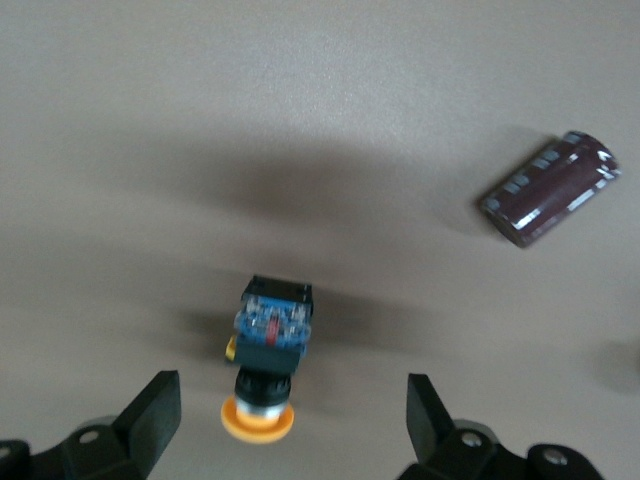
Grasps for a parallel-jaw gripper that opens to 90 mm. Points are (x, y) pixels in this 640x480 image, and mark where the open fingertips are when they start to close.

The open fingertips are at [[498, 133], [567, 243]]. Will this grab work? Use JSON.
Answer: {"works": true}

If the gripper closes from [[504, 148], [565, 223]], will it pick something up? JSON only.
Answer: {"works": true}

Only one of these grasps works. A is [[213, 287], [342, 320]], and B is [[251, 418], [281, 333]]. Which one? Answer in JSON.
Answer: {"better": "A", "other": "finger_hits_object"}

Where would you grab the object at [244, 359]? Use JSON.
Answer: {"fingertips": [[211, 339], [323, 357]]}

